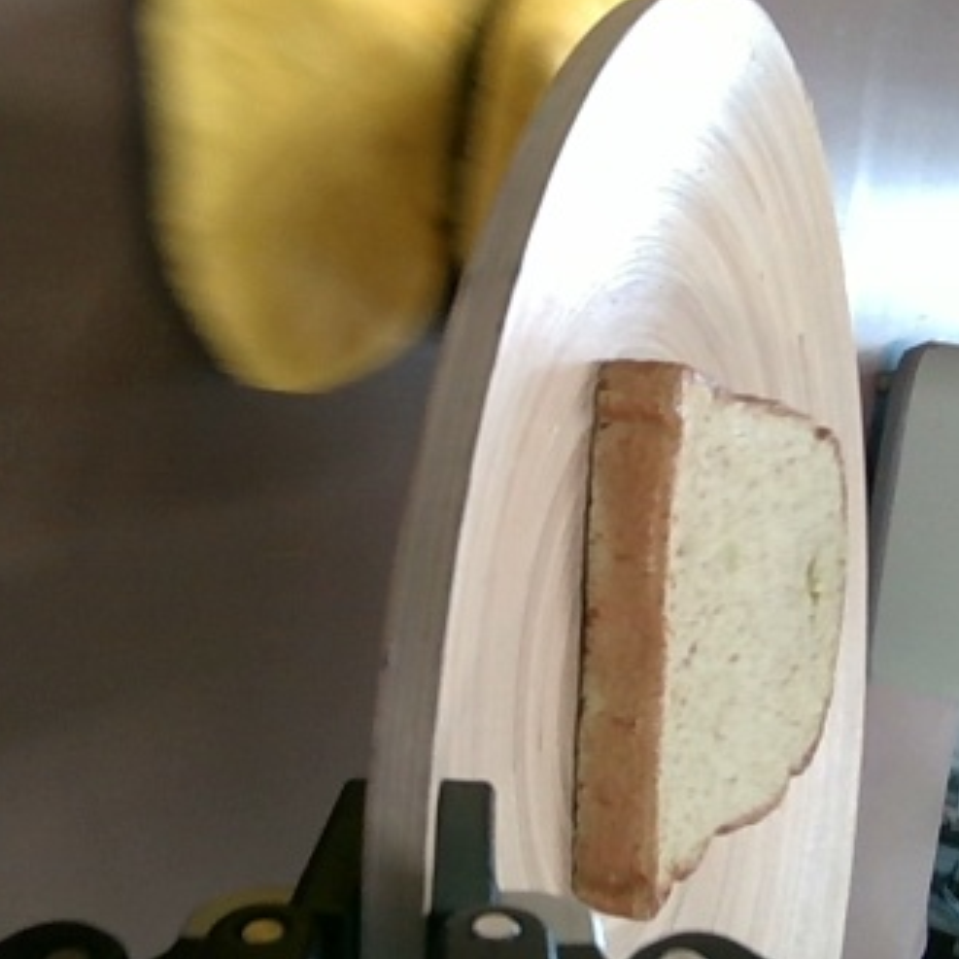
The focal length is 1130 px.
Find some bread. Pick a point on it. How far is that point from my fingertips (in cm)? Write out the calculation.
Where the fingertips would meet: pixel (410, 891), depth ≈ 16.4 cm
Bread: pixel (715, 569), depth ≈ 26.1 cm
Forward = object depth − fingertip depth = 26.1 − 16.4 = 9.7 cm
Right of the fingertips ≈ 6.4 cm
Down from the fingertips ≈ -3.8 cm
Straight-line distance = √(forward² + right² + down²) = √(9.7² + 6.4² + (-3.8)²) = 12.2 cm
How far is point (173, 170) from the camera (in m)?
0.224
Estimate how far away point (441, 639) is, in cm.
13.7
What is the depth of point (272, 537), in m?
0.280
